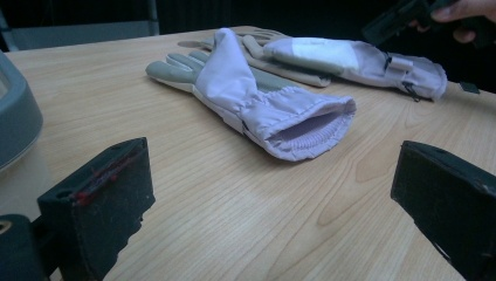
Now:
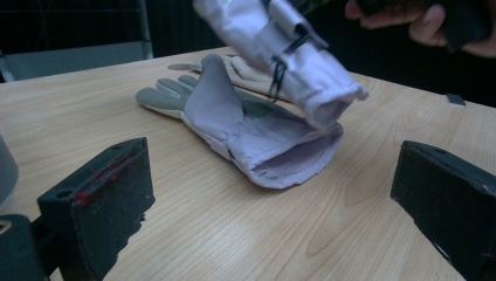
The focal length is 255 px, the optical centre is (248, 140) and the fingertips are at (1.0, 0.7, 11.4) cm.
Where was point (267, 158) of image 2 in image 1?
[283, 128]
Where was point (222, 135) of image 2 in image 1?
[236, 107]
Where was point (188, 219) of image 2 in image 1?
[200, 187]
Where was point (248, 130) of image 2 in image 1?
[262, 103]
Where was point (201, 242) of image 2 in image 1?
[213, 208]
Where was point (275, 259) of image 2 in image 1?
[286, 227]
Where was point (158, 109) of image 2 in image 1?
[169, 82]
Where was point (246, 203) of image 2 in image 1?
[257, 174]
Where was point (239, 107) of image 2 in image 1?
[252, 80]
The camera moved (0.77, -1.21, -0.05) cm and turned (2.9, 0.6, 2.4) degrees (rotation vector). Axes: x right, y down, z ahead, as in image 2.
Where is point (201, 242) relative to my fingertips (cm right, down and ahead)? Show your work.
In image 1: (213, 208)
Lens distortion: small
Without the rotation = (213, 208) rotated by (-2.9, -0.6, -2.4) degrees = (213, 224)
Shift in y = 224 - 242 = -18 px
Pixels from centre = 224 - 140 = 84 px
Depth = (focal length * move down - pixels from centre * move ahead) / shift = (255 * (-1.21) - 84 * (-0.05)) / (-18) = (-308.55 - (-4.2)) / (-18) = -304.35 / (-18) = 16.9 cm
Right of the camera = (x - centre x) * depth / focal length = (201 - 248) * 16.9 / 255 = -3.1 cm
Down from the camera = (y - centre y) * depth / focal length = (242 - 140) * 16.9 / 255 = 6.8 cm
From the fingertips = (right, down, depth) - fingertips = (-3.1, 6.8, 16.9) - (1.0, 0.7, 11.4) = (-4.1, 6.1, 5.5) cm
Between the fingers? no
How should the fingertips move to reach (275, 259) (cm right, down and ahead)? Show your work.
In image 1: (286, 227)
Lens distortion: small
Without the rotation = (286, 227) rotated by (-2.9, -0.6, -2.4) degrees = (288, 240)
Shift in y = 240 - 259 = -19 px
Pixels from centre = 240 - 140 = 100 px
Depth = (focal length * move down - pixels from centre * move ahead) / shift = (255 * (-1.21) - 100 * (-0.05)) / (-19) = (-308.55 - (-5)) / (-19) = -303.55 / (-19) = 16.0 cm
Right of the camera = (x - centre x) * depth / focal length = (275 - 248) * 16.0 / 255 = 1.7 cm
Down from the camera = (y - centre y) * depth / focal length = (259 - 140) * 16.0 / 255 = 7.5 cm
From the fingertips = (right, down, depth) - fingertips = (1.7, 7.5, 16.0) - (1.0, 0.7, 11.4) = (0.7, 6.8, 4.6) cm
Between the fingers? no
